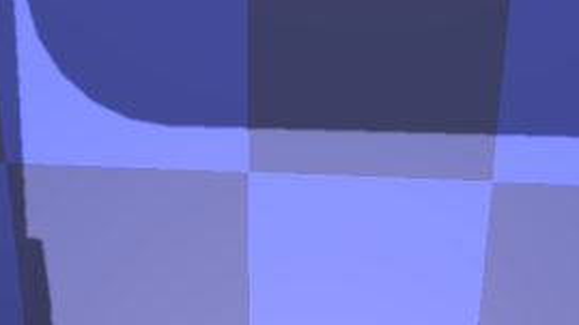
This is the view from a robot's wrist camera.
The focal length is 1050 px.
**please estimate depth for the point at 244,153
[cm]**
10.8 centimetres

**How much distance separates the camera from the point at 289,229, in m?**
0.112 metres

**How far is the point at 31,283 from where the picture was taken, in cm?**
11.7 centimetres

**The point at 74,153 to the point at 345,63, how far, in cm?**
3.0 centimetres

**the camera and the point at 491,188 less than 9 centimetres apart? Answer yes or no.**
No

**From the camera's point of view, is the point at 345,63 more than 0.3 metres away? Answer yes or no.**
No

